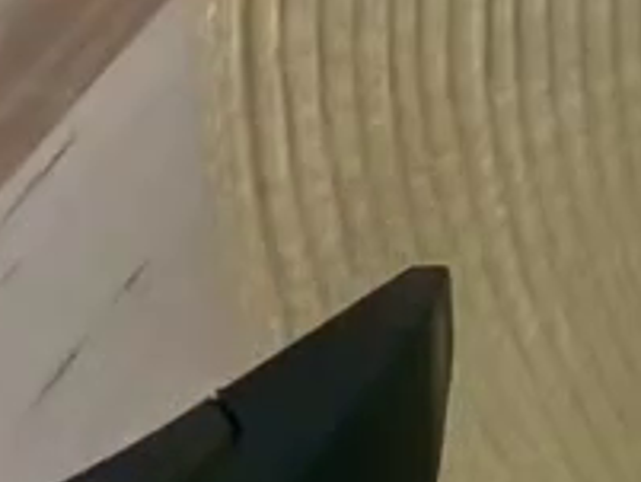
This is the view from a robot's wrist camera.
The depth of pixel (170, 301) is 18 cm.
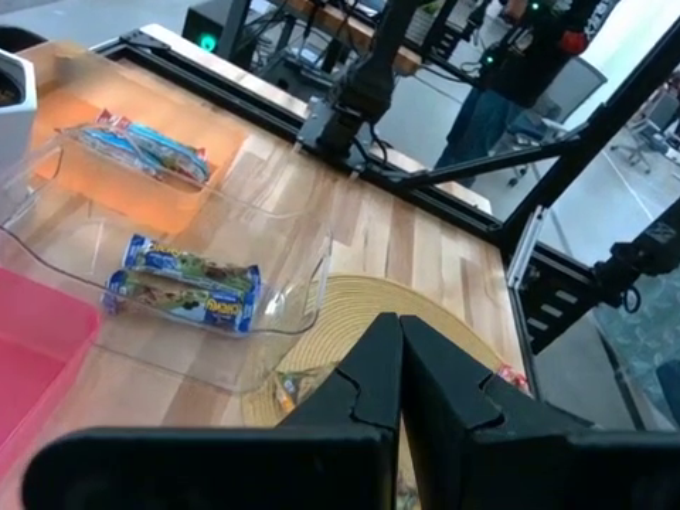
The depth of pixel (301, 293) is 54 cm.
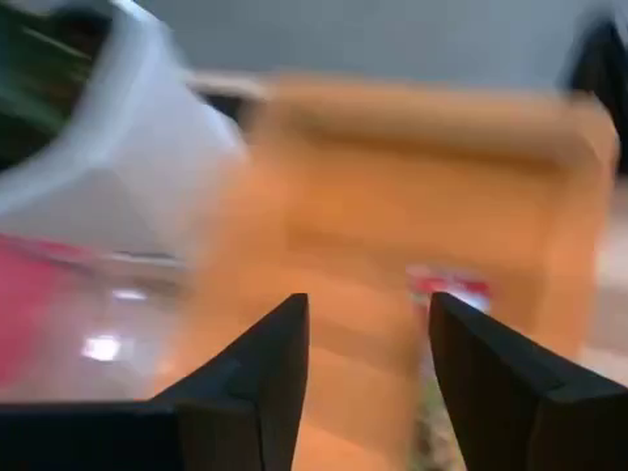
The depth of pixel (390, 50) is 33 cm.
